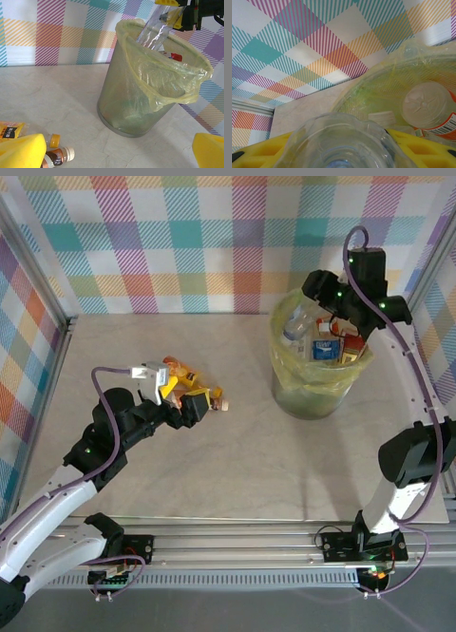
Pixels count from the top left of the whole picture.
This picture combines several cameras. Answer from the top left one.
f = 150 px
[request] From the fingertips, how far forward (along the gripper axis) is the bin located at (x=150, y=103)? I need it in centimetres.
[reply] Approximately 21.1 centimetres.
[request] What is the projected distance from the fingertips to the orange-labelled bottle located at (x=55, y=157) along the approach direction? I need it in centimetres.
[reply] Approximately 14.2 centimetres.
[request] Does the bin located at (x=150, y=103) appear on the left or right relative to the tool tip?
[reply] Right.
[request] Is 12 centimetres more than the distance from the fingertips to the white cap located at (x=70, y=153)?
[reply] No.
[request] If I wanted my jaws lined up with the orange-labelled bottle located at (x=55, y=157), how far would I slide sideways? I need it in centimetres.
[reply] 13.1 centimetres to the left.
